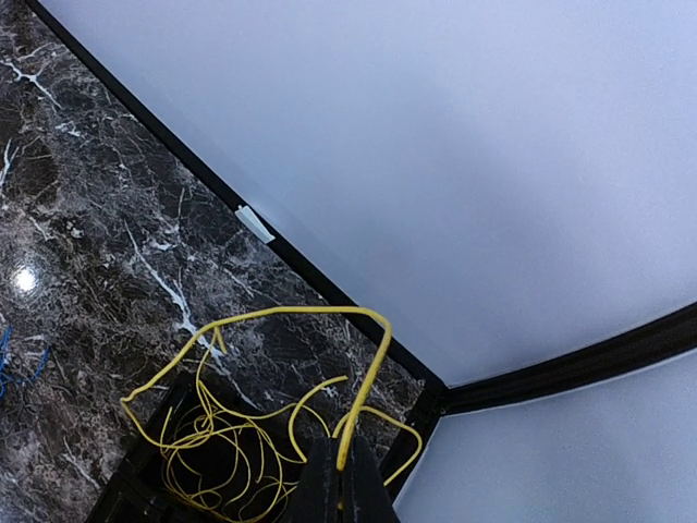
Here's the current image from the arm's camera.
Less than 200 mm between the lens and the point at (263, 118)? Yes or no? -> No.
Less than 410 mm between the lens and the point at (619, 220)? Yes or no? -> Yes.
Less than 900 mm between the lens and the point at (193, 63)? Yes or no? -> Yes.
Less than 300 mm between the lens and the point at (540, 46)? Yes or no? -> Yes.
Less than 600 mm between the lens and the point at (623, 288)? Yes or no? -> Yes.
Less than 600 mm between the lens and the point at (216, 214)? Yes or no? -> Yes.
